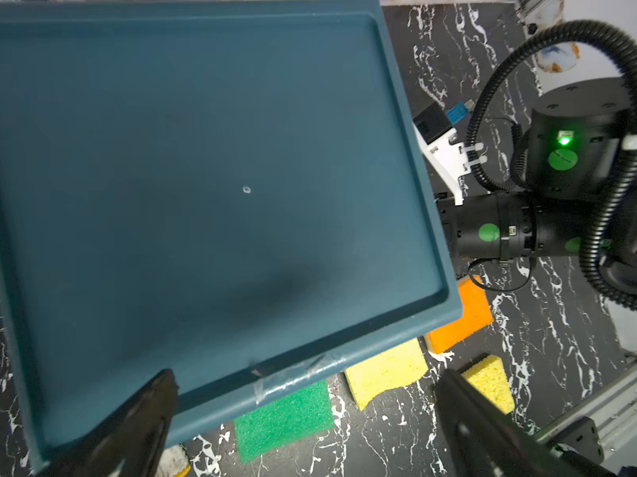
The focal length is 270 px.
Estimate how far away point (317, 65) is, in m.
0.15
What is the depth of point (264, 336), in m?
0.12
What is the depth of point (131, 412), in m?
0.07
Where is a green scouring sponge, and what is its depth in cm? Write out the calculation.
Location: (300, 414)
Opposite edges: (237, 440), (330, 402)
Span in the image = sqrt((330 - 237)^2 + (440 - 402)^2) = 100 px
Real span: about 11.4 cm
Distance from the camera = focal length * real span / span in the image = 270 * 11.4 / 100 = 30.8 cm
